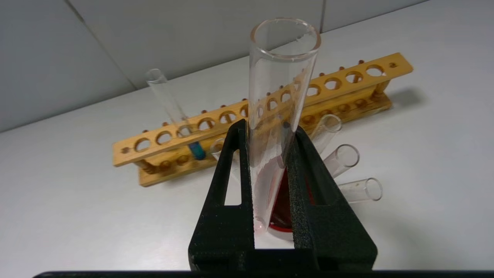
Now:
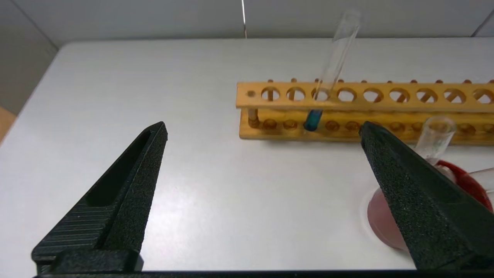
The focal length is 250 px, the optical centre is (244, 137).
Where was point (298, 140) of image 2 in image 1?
[195, 171]
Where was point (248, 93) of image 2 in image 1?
[123, 150]
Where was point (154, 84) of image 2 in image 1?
[55, 161]
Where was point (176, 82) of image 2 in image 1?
[77, 153]
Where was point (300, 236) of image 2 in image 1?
hidden
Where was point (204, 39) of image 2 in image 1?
[98, 102]
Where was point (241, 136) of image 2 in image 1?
[143, 185]
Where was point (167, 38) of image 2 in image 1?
[62, 112]
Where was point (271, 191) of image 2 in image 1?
[179, 226]
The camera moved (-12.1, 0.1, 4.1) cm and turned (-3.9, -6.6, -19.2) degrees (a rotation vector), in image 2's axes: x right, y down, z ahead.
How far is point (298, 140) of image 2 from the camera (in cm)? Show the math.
Match in image 1: (195, 171)
Lens distortion: small
Corrected for the turn = (195, 171) rotated by (3.9, 6.6, 19.2) degrees = (219, 141)
Shift in x = 219 - 298 = -79 px
Pixels from centre = 219 - 244 = -25 px
Depth = (focal length × move right - pixels from centre × move ahead) / shift = (250 × (-12.1) - (-25) × 4.1) / (-79) = (-3025 - (-102.5)) / (-79) = -2922.5 / (-79) = 37.0 cm
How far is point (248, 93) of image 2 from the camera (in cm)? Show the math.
Match in image 1: (123, 150)
Lens distortion: small
Corrected for the turn = (123, 150) rotated by (3.9, 6.6, 19.2) degrees = (161, 99)
Shift in x = 161 - 248 = -87 px
Pixels from centre = 161 - 244 = -83 px
Depth = (focal length × move right - pixels from centre × move ahead) / shift = (250 × (-12.1) - (-83) × 4.1) / (-87) = (-3025 - (-340.3)) / (-87) = -2684.7 / (-87) = 30.9 cm
